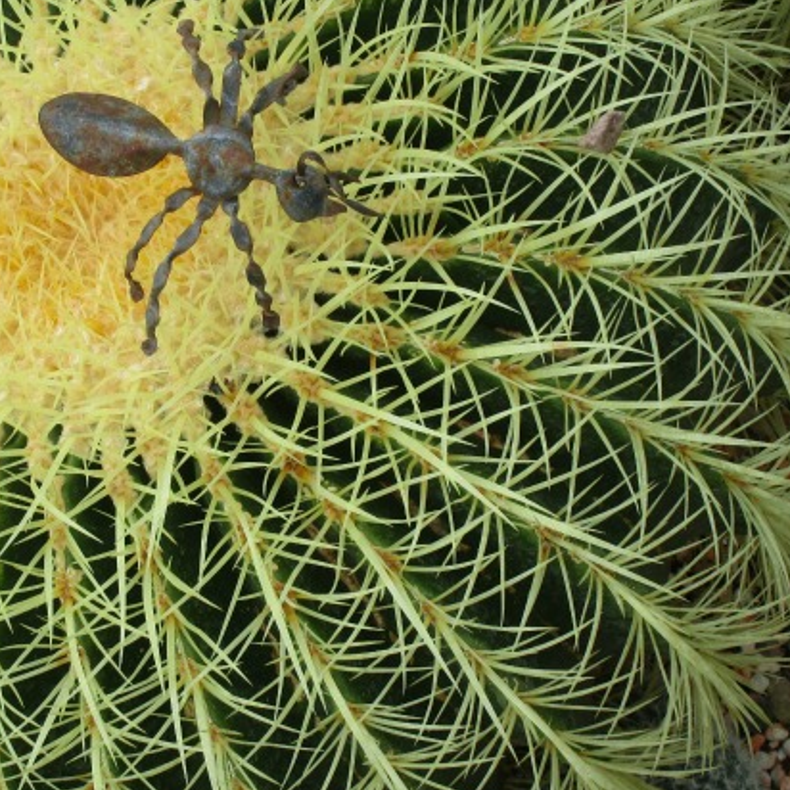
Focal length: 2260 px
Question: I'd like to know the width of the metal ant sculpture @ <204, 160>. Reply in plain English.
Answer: The real-world width of the metal ant sculpture @ <204, 160> is close to 125 mm.

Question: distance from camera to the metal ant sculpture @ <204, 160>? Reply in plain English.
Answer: The metal ant sculpture @ <204, 160> appears at a camera distance of 840 mm.

